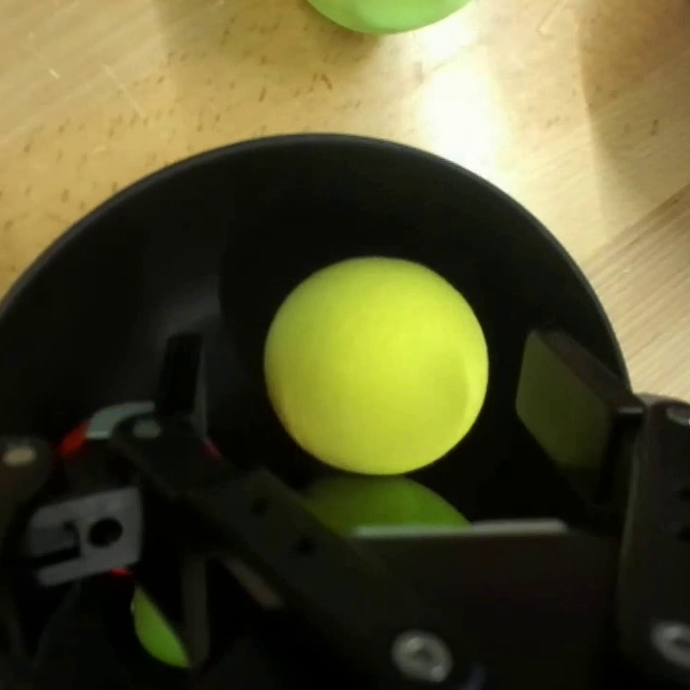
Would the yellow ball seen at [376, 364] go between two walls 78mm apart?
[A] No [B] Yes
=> B
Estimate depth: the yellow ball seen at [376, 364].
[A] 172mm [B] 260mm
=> A
